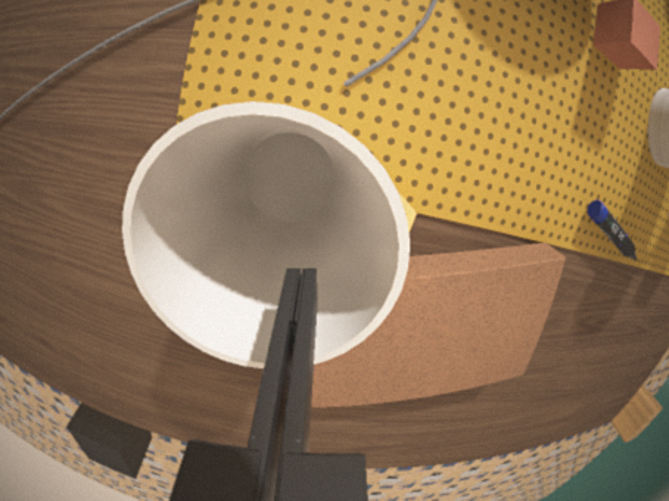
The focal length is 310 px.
Query: how far is the box at [448, 327] in front of gripper along the direction its pointing
Result: Looks like 6.2 centimeters.
Query: How far forward until the jaws are level with pixel [444, 189]?
Result: About 9.4 centimeters.
Query: does the gripper need to shift right to line up with the block at [619, 39]
Result: Yes
